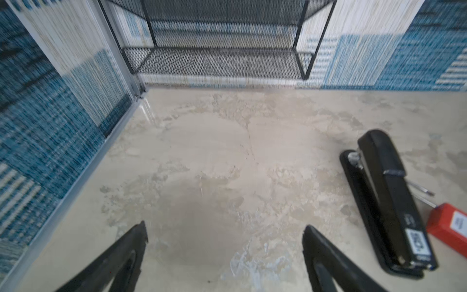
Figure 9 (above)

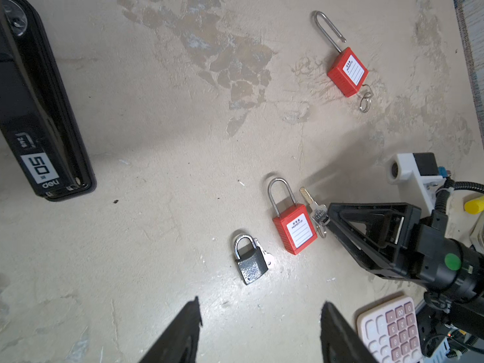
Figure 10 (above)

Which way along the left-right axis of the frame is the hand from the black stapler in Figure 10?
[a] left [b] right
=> b
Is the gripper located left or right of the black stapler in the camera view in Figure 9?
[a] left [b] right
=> a
